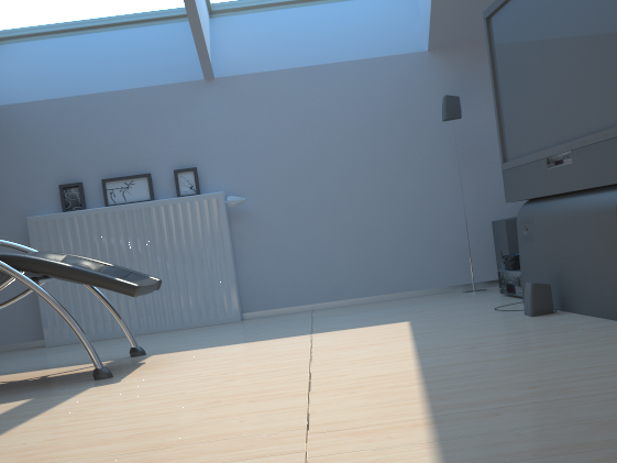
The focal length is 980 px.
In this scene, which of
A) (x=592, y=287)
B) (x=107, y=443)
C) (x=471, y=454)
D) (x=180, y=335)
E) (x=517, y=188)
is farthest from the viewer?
(x=180, y=335)

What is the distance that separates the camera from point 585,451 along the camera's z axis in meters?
1.69

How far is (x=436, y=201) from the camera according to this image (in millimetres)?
6074

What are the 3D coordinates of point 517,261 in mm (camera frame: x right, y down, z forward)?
(1085, 154, 5034)

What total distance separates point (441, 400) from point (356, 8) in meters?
4.34

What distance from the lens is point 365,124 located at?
608 centimetres

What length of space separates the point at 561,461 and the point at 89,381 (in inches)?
101

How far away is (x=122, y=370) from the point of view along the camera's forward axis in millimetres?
4085

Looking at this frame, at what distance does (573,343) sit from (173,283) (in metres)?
3.34

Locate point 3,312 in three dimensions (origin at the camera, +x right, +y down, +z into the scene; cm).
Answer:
(-189, 51, 609)

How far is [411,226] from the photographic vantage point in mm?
6075

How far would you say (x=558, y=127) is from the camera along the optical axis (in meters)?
4.05

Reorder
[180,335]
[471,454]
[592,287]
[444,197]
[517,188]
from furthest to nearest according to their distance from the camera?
[444,197] → [180,335] → [517,188] → [592,287] → [471,454]

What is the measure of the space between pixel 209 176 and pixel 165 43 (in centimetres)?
91

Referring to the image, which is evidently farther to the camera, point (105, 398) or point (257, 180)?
point (257, 180)

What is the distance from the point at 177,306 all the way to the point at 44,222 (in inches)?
37.2

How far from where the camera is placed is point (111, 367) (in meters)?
4.24

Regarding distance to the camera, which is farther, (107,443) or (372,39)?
(372,39)

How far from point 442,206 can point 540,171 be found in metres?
1.80

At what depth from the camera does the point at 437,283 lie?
607cm

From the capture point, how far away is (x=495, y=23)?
475 centimetres

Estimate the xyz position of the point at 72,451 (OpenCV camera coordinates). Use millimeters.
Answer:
(-576, 536, 2369)

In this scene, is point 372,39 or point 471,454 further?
point 372,39
